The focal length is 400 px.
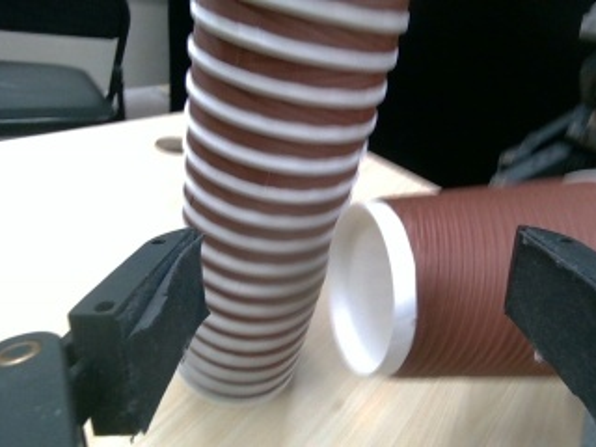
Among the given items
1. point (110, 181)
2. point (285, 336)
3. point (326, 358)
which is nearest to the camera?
point (285, 336)

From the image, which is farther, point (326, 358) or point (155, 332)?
point (326, 358)

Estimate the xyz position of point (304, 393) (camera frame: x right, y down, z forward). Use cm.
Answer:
(0.5, 11.7, 27.7)

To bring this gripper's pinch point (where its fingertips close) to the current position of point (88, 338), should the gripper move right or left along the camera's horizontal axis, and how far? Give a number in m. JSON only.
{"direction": "left", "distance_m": 0.048}

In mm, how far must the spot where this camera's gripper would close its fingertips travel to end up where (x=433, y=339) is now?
55

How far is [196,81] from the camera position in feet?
0.540

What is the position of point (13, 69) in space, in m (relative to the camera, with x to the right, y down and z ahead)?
(-0.814, -0.441, 1.182)

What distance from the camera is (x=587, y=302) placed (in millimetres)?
69

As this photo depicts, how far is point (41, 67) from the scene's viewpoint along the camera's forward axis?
4.064 ft

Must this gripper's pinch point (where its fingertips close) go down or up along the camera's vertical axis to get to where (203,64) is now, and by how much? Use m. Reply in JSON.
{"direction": "up", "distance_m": 0.067}

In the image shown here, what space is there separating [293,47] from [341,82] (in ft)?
0.075

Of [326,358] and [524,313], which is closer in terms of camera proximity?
[524,313]

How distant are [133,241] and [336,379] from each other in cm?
21.3

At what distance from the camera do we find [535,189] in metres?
0.156

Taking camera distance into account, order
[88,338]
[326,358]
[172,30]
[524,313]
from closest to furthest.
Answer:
[88,338], [524,313], [326,358], [172,30]

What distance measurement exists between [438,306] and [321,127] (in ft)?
0.262

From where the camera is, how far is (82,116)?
109.4 centimetres

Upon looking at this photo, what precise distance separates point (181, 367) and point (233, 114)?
17.7 centimetres

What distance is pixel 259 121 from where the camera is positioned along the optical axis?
0.155 m

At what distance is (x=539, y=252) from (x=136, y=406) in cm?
8.3

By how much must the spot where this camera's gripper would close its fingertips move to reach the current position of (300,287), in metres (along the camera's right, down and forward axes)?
(-0.014, 0.027, 0.101)

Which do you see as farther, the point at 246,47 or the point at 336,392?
the point at 336,392

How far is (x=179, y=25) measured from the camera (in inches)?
57.07

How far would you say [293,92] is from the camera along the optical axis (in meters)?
0.148

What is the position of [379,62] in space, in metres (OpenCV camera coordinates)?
(0.031, -0.062, 0.153)

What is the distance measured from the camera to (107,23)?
3.361 feet

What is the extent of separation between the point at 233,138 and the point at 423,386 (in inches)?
9.59
